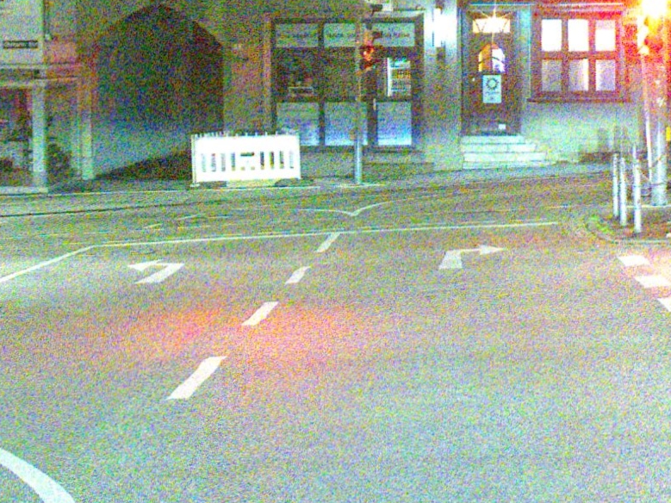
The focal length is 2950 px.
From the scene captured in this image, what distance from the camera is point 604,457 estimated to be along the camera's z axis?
13.2 m

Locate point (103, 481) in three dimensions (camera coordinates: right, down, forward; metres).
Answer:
(-0.99, 0.98, 12.71)

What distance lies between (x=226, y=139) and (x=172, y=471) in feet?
158

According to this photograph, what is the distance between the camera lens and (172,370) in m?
18.8

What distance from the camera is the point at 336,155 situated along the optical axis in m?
63.6

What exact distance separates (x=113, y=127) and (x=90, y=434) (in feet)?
164

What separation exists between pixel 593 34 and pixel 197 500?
52.9 m

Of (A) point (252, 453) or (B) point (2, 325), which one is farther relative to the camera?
(B) point (2, 325)

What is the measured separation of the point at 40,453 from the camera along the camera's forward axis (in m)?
14.0

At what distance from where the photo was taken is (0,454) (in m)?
14.0

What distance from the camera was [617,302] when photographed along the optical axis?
23.7m

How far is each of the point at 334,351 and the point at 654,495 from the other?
25.9 feet

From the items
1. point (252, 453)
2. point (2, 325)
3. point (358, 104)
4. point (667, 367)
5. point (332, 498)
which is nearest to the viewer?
point (332, 498)

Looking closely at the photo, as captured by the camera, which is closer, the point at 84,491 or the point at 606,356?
the point at 84,491

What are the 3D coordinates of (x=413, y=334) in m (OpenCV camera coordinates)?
(0.56, 0.59, 21.14)

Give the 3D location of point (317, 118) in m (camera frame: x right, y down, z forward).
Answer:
(-0.38, -2.87, 63.89)

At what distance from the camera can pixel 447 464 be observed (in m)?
13.2

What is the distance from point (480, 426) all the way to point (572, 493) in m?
2.88

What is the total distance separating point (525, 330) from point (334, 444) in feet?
24.1

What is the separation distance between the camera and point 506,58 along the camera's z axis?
66.6m

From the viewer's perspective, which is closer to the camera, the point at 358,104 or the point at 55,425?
the point at 55,425

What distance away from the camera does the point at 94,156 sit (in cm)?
6439

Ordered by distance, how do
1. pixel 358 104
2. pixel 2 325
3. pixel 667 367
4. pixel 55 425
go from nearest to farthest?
pixel 55 425 → pixel 667 367 → pixel 2 325 → pixel 358 104
